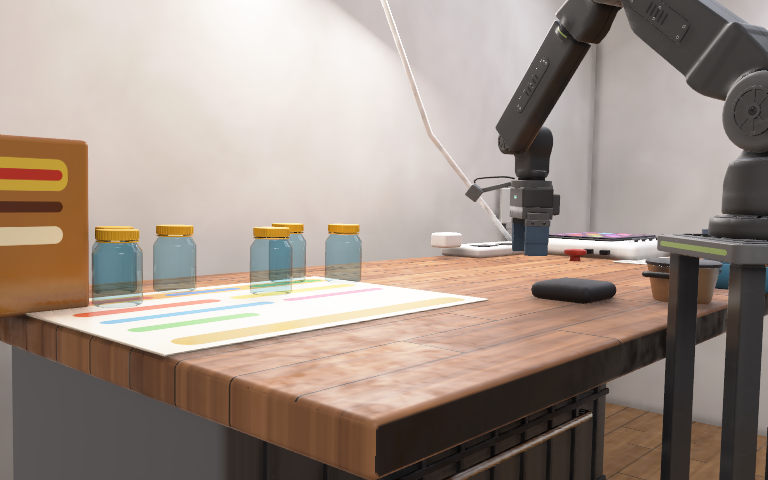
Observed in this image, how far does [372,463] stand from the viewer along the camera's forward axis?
54.8cm

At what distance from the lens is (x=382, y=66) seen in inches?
88.87

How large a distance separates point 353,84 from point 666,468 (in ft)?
5.078

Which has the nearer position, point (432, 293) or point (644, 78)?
point (432, 293)

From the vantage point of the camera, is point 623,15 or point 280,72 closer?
point 280,72

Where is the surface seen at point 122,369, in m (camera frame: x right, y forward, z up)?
(-0.289, 0.793, -0.143)

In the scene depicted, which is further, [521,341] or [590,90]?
[590,90]

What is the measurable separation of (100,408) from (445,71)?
1.863 metres

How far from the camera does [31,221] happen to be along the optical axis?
0.958m

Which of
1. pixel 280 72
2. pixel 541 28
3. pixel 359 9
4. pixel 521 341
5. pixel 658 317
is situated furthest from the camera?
pixel 541 28

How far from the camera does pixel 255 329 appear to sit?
34.56 inches

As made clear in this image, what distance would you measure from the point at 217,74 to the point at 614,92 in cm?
212.5

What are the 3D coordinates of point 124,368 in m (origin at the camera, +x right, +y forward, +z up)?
(-0.286, 0.790, -0.141)

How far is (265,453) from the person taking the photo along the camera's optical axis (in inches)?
31.09

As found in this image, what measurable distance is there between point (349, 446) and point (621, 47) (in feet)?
10.209

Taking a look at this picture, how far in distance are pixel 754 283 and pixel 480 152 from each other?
199.8 cm

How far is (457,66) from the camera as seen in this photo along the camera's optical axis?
2552 millimetres

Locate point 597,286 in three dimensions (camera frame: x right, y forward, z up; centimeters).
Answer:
(35.4, 119.0, -7.7)

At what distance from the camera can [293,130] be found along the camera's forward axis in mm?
1998

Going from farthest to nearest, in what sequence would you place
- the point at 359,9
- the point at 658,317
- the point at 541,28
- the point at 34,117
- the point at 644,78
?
the point at 644,78 > the point at 541,28 > the point at 359,9 > the point at 34,117 > the point at 658,317

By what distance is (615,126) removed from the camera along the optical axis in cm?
330.6

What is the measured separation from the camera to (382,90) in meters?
2.263

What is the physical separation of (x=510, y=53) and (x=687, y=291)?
2.101 m
